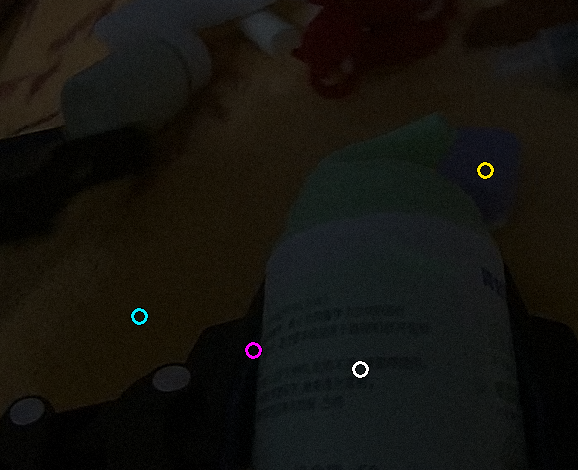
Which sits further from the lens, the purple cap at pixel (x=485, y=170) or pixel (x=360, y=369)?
The purple cap at pixel (x=485, y=170) is the more distant one.
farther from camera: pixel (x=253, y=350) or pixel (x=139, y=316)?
Pixel (x=139, y=316) is further.
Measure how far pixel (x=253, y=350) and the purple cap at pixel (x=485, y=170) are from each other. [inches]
Close to 3.1 inches.
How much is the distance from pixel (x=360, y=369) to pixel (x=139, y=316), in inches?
Close to 3.6 inches.
